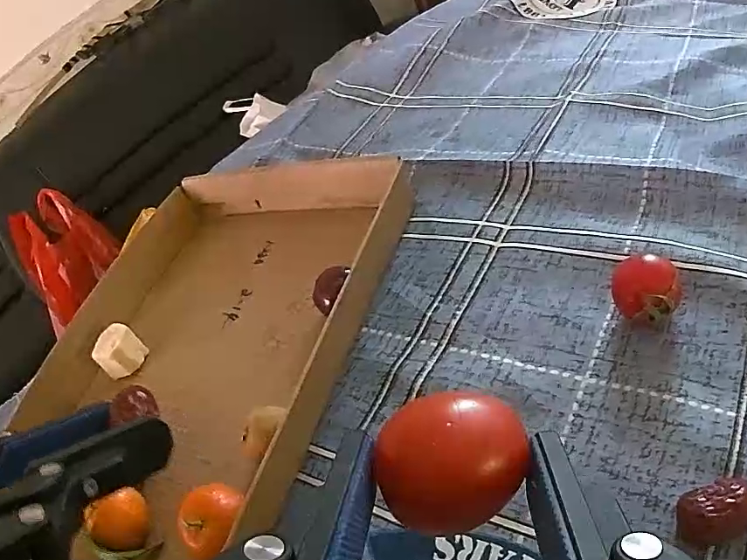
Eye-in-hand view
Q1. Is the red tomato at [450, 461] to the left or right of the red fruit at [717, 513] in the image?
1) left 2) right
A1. 1)

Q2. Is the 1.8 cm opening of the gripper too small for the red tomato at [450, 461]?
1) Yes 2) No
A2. 1)

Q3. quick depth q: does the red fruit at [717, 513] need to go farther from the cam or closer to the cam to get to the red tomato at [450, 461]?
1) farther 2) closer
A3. 2)

